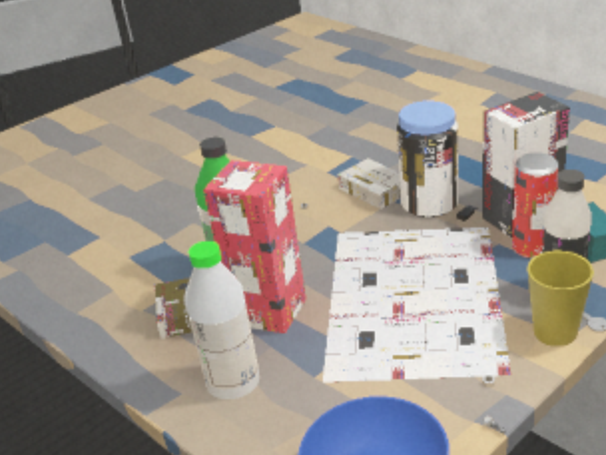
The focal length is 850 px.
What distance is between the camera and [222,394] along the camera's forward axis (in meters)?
0.937

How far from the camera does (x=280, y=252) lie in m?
0.978

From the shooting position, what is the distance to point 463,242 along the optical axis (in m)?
1.136

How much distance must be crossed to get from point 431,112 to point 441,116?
1.9 cm

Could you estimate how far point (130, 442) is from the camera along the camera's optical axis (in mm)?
2182

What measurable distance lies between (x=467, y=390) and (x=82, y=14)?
1.998m

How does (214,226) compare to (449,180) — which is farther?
(449,180)

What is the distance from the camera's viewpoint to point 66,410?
2310mm

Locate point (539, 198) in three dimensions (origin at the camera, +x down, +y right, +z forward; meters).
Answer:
(-0.037, 0.294, 1.031)

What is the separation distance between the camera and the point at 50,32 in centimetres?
254.0

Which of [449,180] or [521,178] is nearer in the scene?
[521,178]

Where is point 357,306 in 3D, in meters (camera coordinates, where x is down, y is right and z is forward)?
(0.098, 0.068, 1.048)

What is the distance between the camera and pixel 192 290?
87.7 centimetres

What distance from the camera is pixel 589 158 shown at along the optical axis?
128.6 centimetres

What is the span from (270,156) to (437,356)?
55.5 cm

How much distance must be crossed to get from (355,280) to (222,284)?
267 mm
